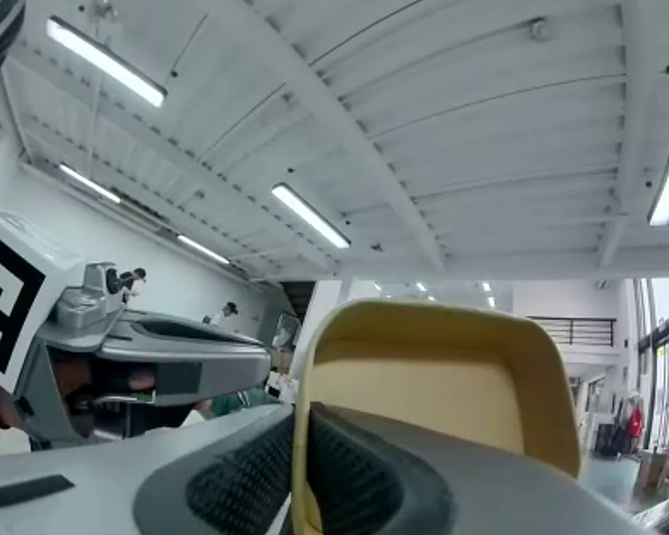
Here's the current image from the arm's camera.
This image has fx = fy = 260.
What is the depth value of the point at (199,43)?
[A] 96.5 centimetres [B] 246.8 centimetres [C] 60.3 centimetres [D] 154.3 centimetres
[D]

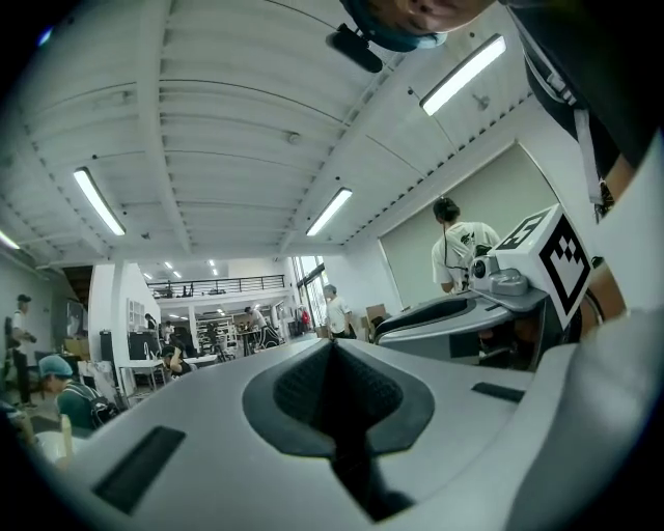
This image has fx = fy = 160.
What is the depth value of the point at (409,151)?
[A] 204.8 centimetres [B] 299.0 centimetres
[A]

